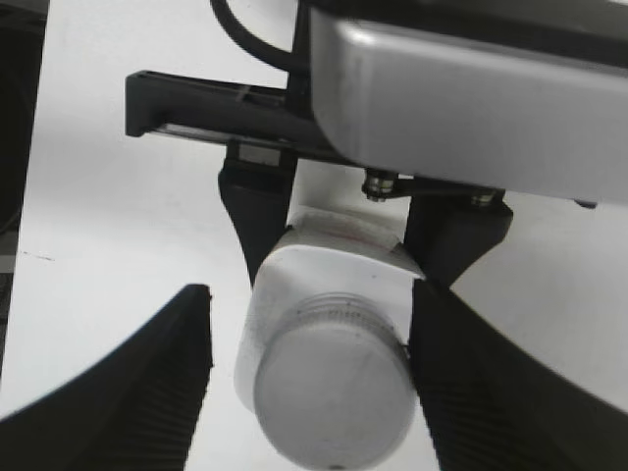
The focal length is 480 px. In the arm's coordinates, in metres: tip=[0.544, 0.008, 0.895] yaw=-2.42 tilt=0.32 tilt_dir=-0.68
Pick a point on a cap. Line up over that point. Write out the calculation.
Cap: pixel (334, 395)
Going straight down, the gripper lands at: (311, 318)
Offset right in the image ≈ 0.004 m
Offset up in the image ≈ -0.015 m
Image right, in the arm's axes = (cos(yaw), sin(yaw)) = (cos(-2.42), sin(-2.42)) = (-0.751, -0.661)
Image up, in the arm's axes = (-sin(yaw), cos(yaw)) = (0.661, -0.751)
Move = offset right · image right + offset up · image up = 0.004 · (-0.751, -0.661) + (-0.015) · (0.661, -0.751) = (-0.013, 0.009) m
New position = tip + move = (0.544, 0.008) + (-0.013, 0.009) = (0.531, 0.017) m
Length of the move = √((-0.013)² + 0.009²) = 0.016 m
Lined up to begin with (within 0.02 m)? 0.016 < 0.02, so yes
